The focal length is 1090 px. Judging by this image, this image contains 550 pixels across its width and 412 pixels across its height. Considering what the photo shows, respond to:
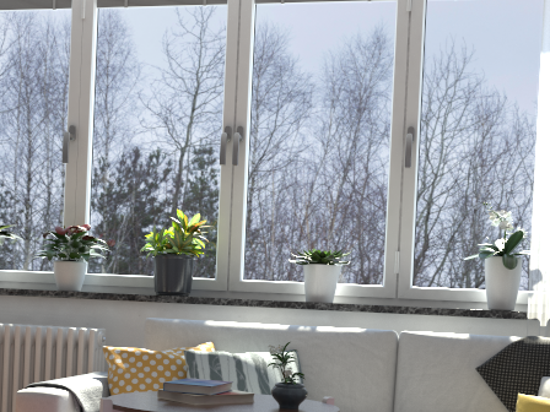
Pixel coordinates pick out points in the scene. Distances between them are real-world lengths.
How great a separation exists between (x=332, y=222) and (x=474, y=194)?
0.63 metres

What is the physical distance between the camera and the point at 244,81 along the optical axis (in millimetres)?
4983

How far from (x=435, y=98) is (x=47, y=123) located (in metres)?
1.82

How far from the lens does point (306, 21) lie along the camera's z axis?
196 inches

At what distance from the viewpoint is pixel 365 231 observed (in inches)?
191

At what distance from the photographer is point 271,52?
5.01 meters

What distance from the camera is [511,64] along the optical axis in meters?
4.79

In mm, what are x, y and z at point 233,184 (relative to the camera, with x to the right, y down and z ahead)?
(-187, -95, 4953)

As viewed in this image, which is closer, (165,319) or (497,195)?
(165,319)

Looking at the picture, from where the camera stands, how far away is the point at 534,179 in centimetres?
442

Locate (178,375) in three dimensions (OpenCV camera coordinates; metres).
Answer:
(-0.36, 0.64, 4.08)

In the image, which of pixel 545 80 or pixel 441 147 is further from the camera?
pixel 441 147

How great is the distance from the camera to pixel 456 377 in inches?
161

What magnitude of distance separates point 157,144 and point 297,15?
0.86 meters

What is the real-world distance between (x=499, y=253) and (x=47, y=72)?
2282mm

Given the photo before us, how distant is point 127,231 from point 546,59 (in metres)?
2.00

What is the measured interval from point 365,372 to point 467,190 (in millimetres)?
1049

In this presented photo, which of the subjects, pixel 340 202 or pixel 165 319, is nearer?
pixel 165 319

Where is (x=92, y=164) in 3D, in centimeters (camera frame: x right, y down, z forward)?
(-86, -19, 514)

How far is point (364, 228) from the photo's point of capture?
4.85m

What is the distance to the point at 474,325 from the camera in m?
4.47
